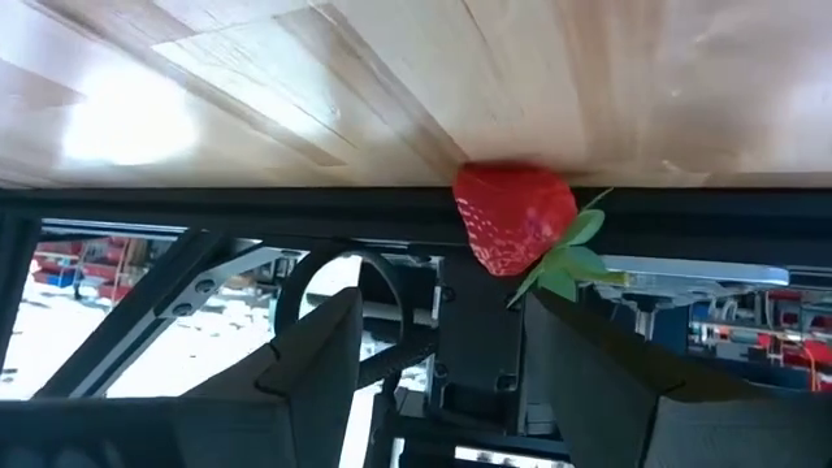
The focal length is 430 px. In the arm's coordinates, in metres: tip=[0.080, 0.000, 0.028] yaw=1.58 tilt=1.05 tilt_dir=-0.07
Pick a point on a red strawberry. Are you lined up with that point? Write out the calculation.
Red strawberry: at (515, 200)
Where the gripper would land if it went straight down: (475, 148)
Gap right in the picture ≈ 0.013 m
Gap up in the picture ≈ -0.002 m
Picture right, in the arm's axes = (cos(yaw), sin(yaw)) = (cos(1.58), sin(1.58)) = (-0.009, 1.000)
Picture up, in the arm's axes = (-sin(yaw), cos(yaw)) = (-1.000, -0.009)
Move = gap right × picture right + gap up × picture up = 0.013 × (-0.009, 1.000) + (-0.002) × (-1.000, -0.009) = (0.002, 0.013) m
Goal = tip + move = (0.080, 0.000) + (0.002, 0.013) = (0.082, 0.013) m
Distance to move = √(0.002² + 0.013²) = 0.013 m
Lined up (within 0.02 m)? 0.013 < 0.02, so yes
